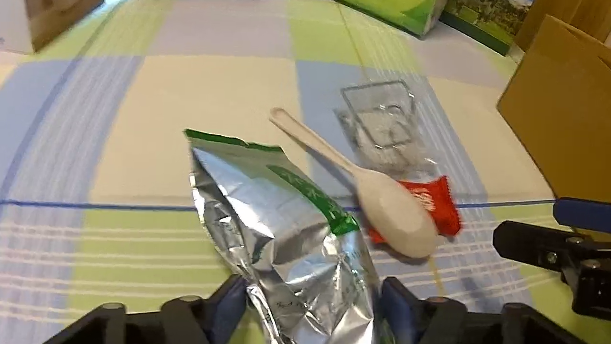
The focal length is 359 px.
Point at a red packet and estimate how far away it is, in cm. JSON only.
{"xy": [432, 203], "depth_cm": 22.3}
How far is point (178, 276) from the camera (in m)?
0.18
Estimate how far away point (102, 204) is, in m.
0.19
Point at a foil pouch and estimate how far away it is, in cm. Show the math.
Position in the image: (283, 237)
Opposite edges: (236, 273), (356, 219)
Size in the image = sqrt((356 - 236)^2 + (273 - 219)^2) = 132 px
Actual size: about 5.5 cm
Distance from the camera = focal length * actual size / size in the image = 359 * 5.5 / 132 = 15.0 cm
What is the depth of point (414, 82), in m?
0.35
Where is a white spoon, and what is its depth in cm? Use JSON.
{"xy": [370, 193], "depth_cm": 20.9}
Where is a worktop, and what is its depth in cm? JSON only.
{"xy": [82, 122], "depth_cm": 22.6}
